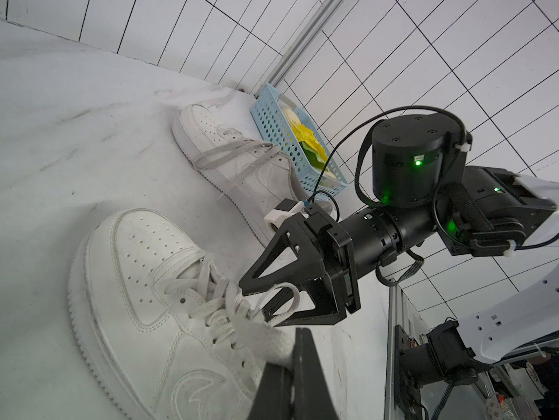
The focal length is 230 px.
At what distance from the camera does the spot at pixel (434, 284) appear? Use millimetres. No need to be exact. 691
Estimate the camera's range to the spot at pixel (304, 331). Use millimetres. No need to be exact. 88
is the spot at pixel (188, 20) closer than 220 mm to the camera no
The spot at pixel (144, 282) closer than the spot at pixel (533, 278)? yes
Based on this photo, what's the distance between the spot at pixel (533, 278) and the spot at pixel (144, 282)? Use millimetres. No need to be exact. 848
In this picture, how far from the camera is the spot at pixel (81, 67)? Use millimetres. No need to be exact. 310
What distance separates the spot at pixel (466, 228) from the camera? Use millimetres. No need to be exact. 204
Estimate, in the real 3D scene, the distance from the spot at pixel (434, 284) to the spot at pixel (188, 20). Use millimetres. No need to be exact. 855
